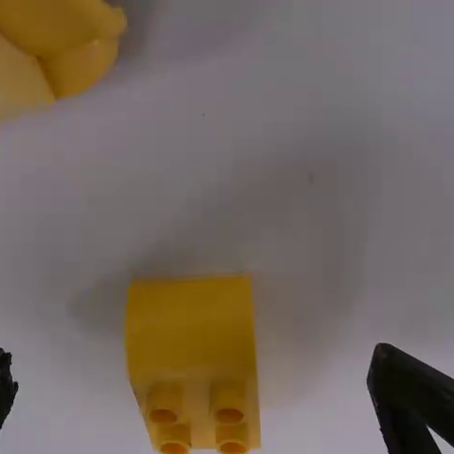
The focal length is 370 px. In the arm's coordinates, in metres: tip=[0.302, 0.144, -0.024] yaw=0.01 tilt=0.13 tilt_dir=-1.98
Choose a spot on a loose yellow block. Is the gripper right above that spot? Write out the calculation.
Loose yellow block: pixel (195, 359)
Going straight down, the gripper lands at: (190, 367)
Offset right in the picture ≈ 0.001 m
Offset up in the picture ≈ 0.011 m
Picture right, in the arm's axes = (cos(yaw), sin(yaw)) = (cos(0.01), sin(0.01)) = (1.000, 0.010)
Picture up, in the arm's axes = (-sin(yaw), cos(yaw)) = (-0.010, 1.000)
Move = offset right × picture right + offset up × picture up = 0.001 × (1.000, 0.010) + 0.011 × (-0.010, 1.000) = (0.001, 0.011) m
Target = tip + move = (0.302, 0.144) + (0.001, 0.011) = (0.303, 0.155) m
Distance to move = √(0.001² + 0.011²) = 0.011 m
Lined up (within 0.02 m)? 0.011 < 0.02, so yes
